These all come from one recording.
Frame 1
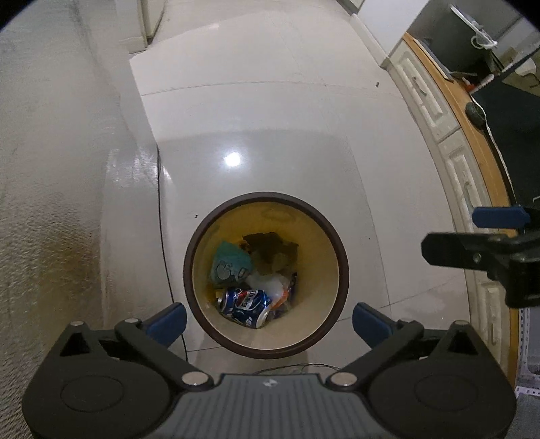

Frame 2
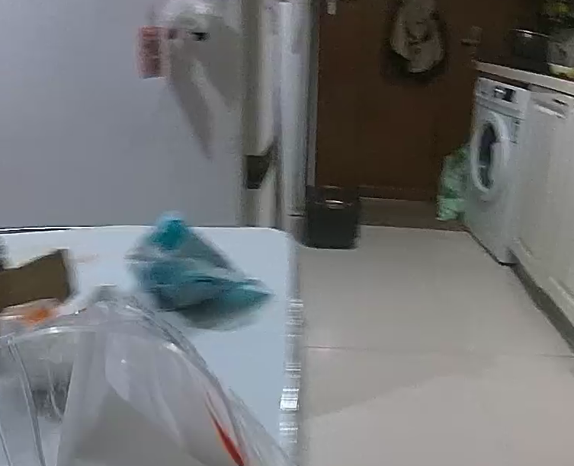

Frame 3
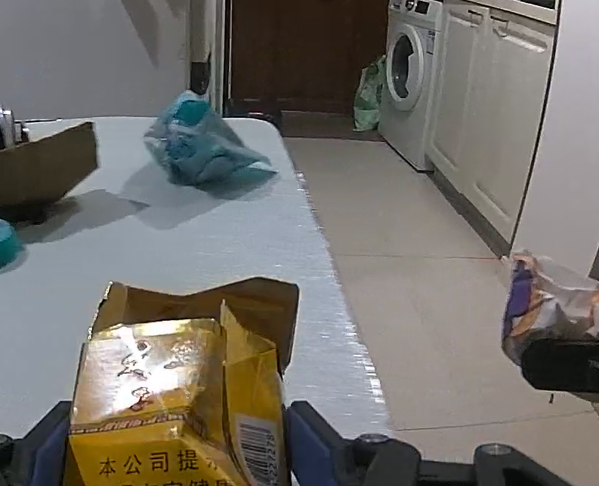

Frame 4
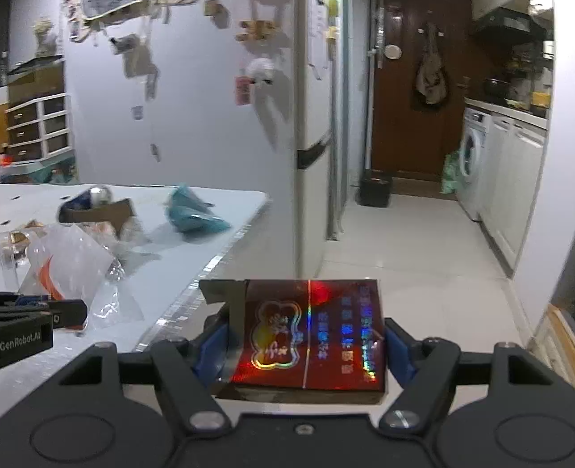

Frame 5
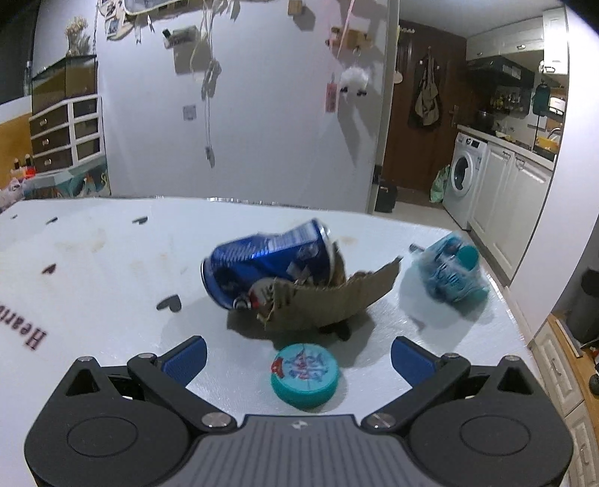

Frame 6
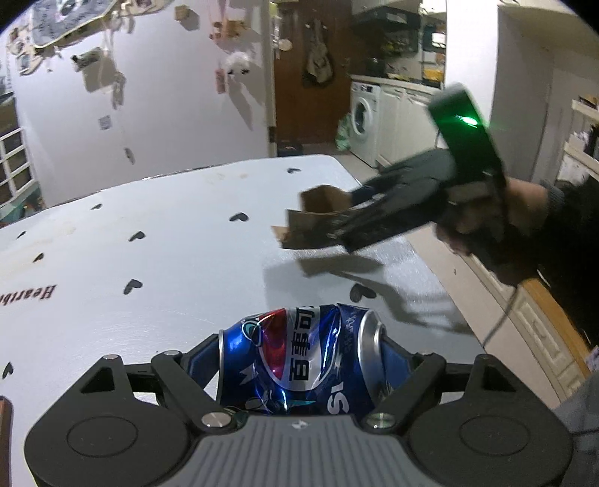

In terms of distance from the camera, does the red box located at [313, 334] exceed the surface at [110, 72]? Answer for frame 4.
no
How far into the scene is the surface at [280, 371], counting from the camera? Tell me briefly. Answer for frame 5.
Somewhere near 18 centimetres.
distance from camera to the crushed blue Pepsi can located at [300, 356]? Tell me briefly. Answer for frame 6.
Its depth is about 13 centimetres.
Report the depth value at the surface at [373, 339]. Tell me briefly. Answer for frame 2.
Estimated at 187 centimetres.
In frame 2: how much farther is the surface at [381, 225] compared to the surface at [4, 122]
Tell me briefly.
My estimate is 190 centimetres.
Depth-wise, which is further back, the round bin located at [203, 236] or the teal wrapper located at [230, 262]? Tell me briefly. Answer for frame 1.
I'd go with the teal wrapper.
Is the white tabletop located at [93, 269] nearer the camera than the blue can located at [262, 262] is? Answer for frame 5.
no
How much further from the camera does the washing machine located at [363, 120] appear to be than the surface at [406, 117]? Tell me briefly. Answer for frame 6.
62 centimetres, approximately.
